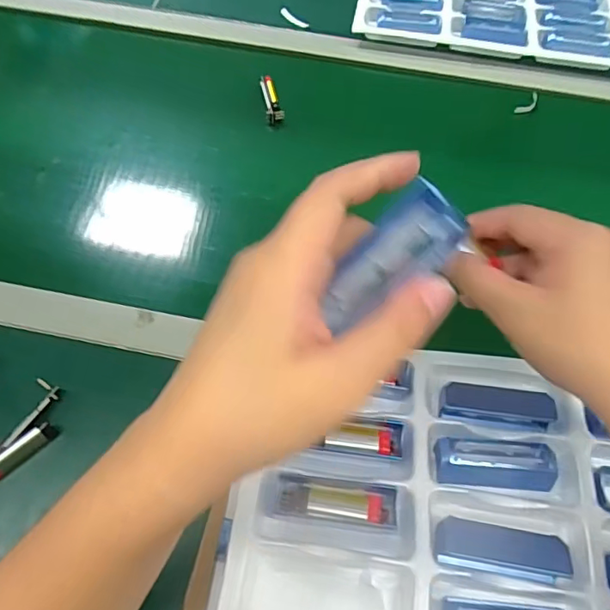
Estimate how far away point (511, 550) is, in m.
0.327
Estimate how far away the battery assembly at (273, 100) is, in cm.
62.6
